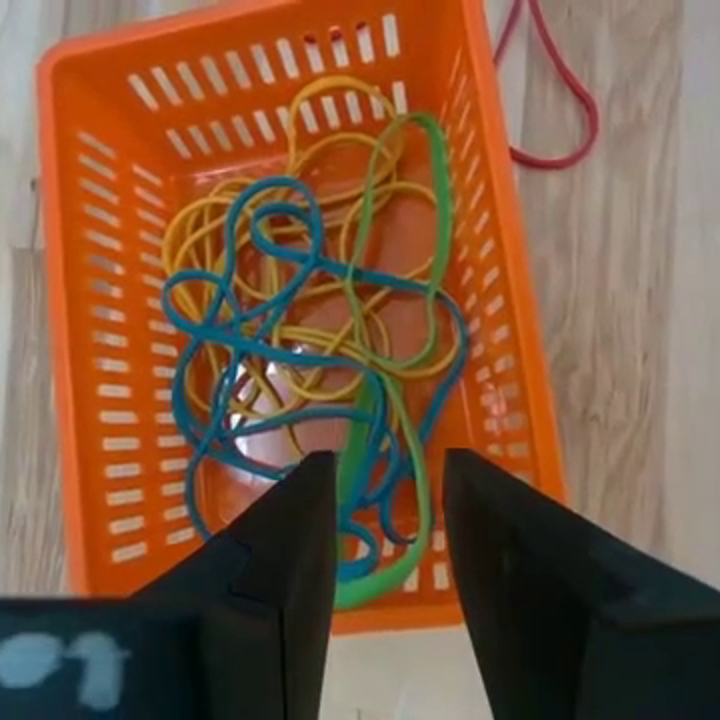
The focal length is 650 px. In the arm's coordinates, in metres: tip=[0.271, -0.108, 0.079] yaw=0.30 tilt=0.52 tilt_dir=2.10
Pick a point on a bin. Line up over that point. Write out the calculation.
Bin: at (87, 323)
Going straight down, the gripper lands at: (408, 476)
Offset right in the picture ≈ -0.080 m
Offset up in the picture ≈ 0.038 m
Picture right, in the arm's axes = (cos(yaw), sin(yaw)) = (cos(0.30), sin(0.30)) = (0.955, 0.296)
Picture up, in the arm's axes = (-sin(yaw), cos(yaw)) = (-0.296, 0.955)
Move = offset right × picture right + offset up × picture up = -0.080 × (0.955, 0.296) + 0.038 × (-0.296, 0.955) = (-0.088, 0.013) m
Goal = tip + move = (0.271, -0.108) + (-0.088, 0.013) = (0.183, -0.095) m
Distance to move = √((-0.088)² + 0.013²) = 0.089 m
Lined up before the move (within 0.02 m)? 0.089 ≥ 0.02, so no
